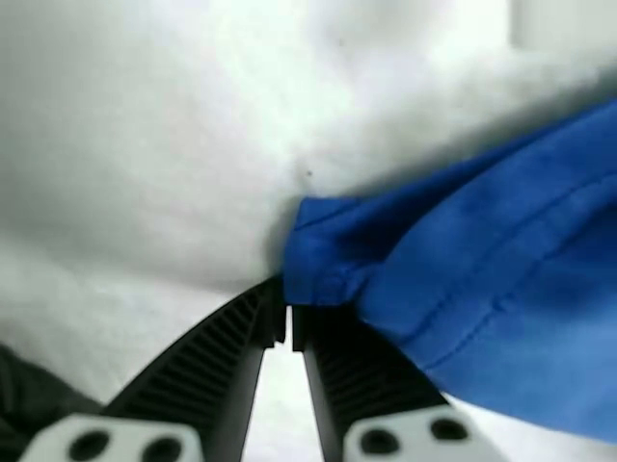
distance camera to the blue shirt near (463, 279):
11 cm
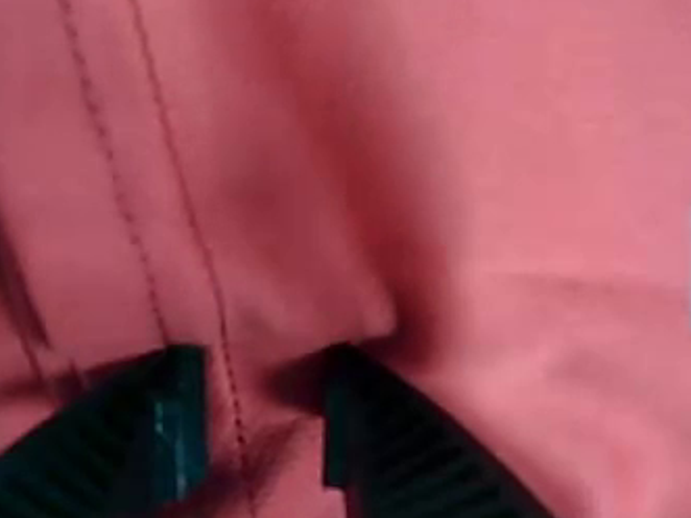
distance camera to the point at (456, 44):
11 cm
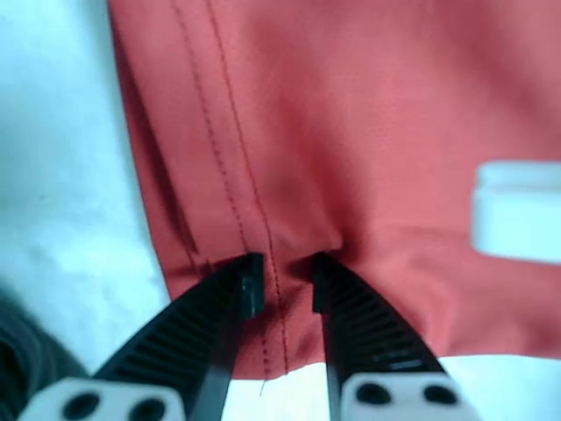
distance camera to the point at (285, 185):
11 cm
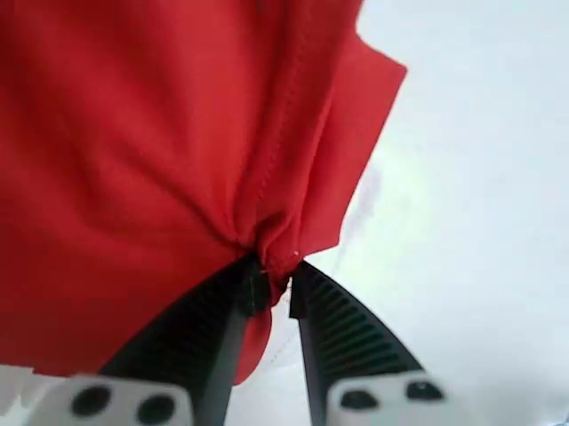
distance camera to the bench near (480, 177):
21 cm
